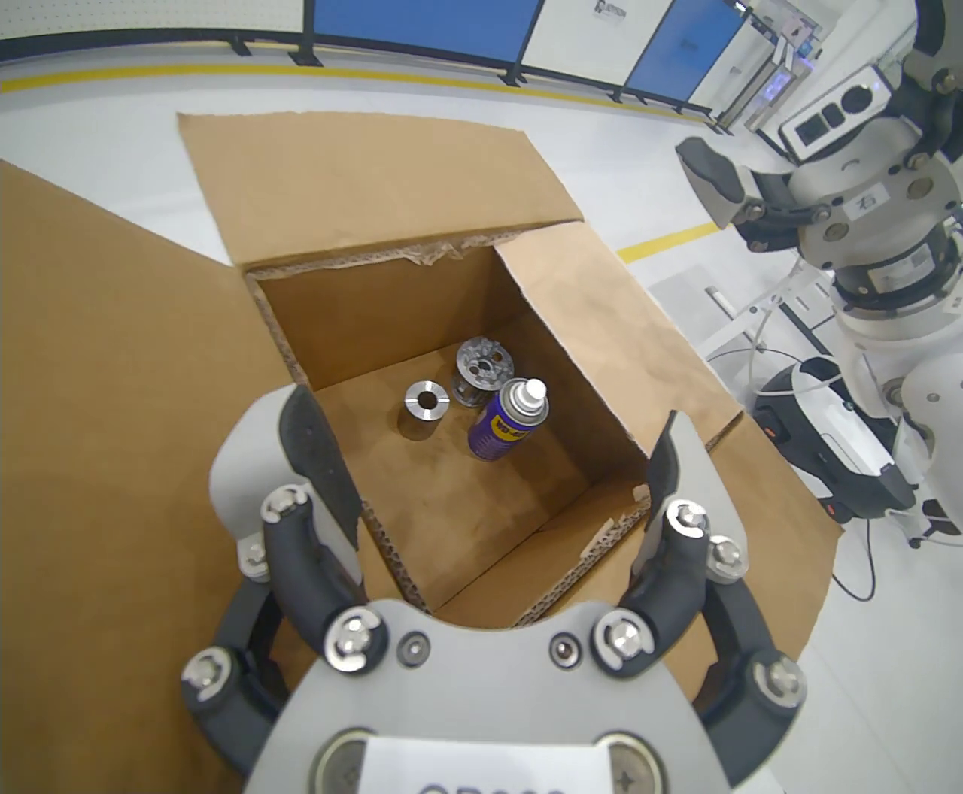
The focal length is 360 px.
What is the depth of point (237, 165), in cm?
21.2
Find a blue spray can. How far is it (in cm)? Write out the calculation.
Location: (504, 422)
Edges: (490, 402), (528, 435)
Span in pixels = sqrt((528 - 490)**2 + (435 - 402)**2) = 50 px
True span ~ 4.2 cm
Distance = focal length * true span / span in pixels = 360 * 4.2 / 50 = 30.2 cm
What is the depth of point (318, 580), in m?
0.064
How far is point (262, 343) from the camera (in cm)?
18.2
